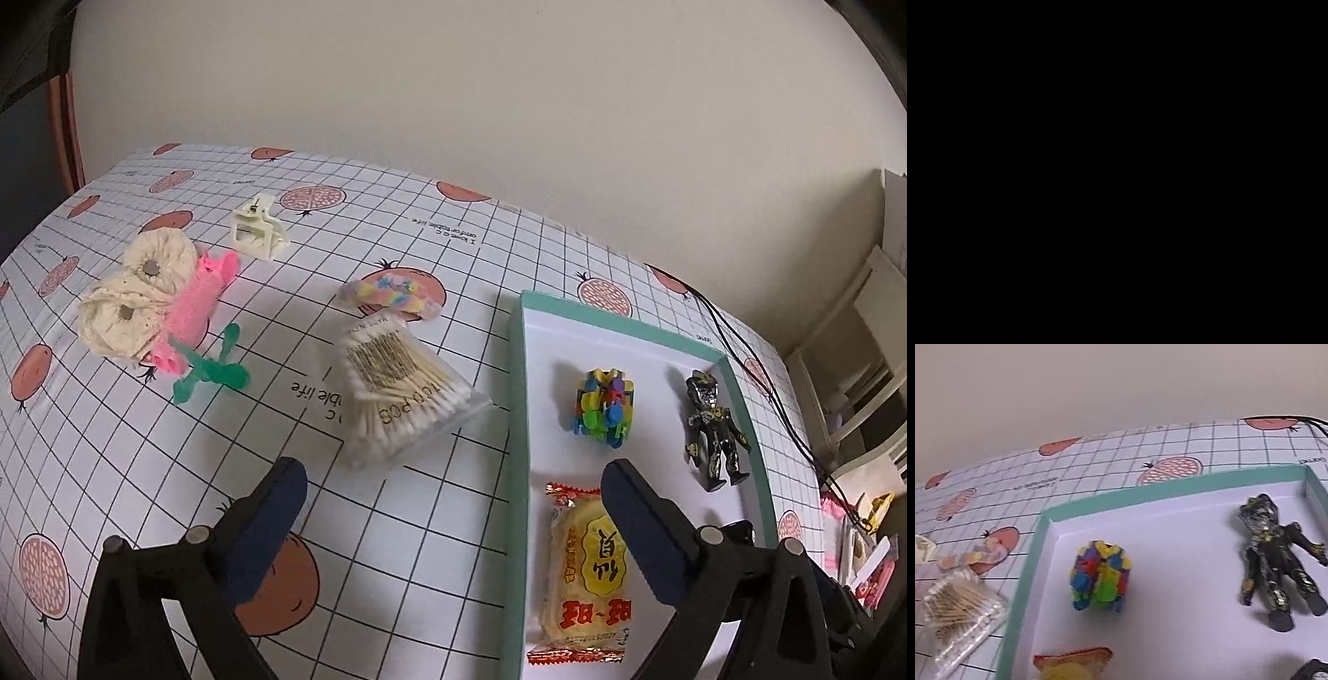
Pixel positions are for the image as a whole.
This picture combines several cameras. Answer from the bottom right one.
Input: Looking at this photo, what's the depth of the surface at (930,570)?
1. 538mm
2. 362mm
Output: 2
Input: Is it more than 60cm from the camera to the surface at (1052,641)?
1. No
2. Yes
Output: 1
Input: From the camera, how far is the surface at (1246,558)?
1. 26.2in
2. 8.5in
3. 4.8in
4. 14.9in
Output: 2
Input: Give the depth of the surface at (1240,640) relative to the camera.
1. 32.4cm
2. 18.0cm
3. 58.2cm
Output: 2
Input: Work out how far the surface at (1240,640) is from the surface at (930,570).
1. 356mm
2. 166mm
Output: 1
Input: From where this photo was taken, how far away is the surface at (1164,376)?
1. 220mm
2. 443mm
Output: 2
